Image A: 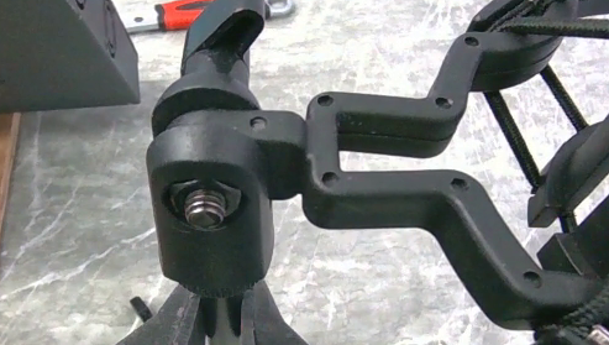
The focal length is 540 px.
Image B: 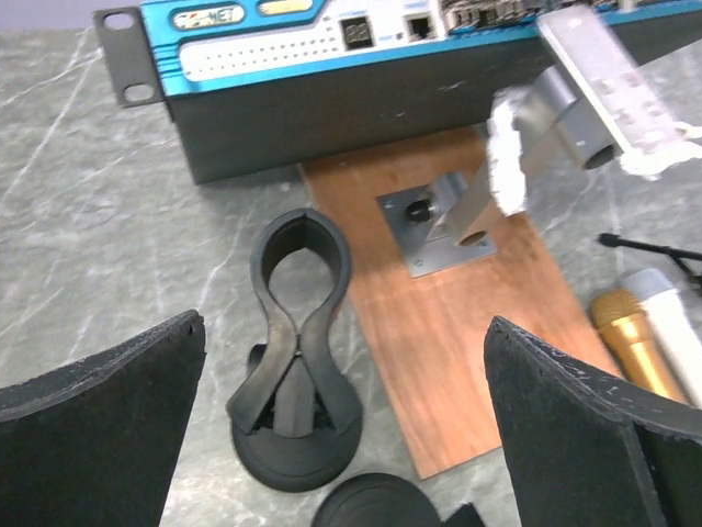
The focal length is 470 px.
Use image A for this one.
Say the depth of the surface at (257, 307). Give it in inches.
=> 4.5
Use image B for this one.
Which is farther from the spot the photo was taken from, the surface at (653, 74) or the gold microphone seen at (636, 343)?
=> surface at (653, 74)
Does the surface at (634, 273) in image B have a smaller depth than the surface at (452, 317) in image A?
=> No.
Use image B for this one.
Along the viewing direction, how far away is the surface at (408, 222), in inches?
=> 19.4
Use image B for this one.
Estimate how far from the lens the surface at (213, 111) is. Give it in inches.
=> 9.8
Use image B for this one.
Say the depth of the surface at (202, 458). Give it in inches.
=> 15.1
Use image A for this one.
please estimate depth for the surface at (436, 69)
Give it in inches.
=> 20.8
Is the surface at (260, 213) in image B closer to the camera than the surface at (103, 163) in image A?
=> No.
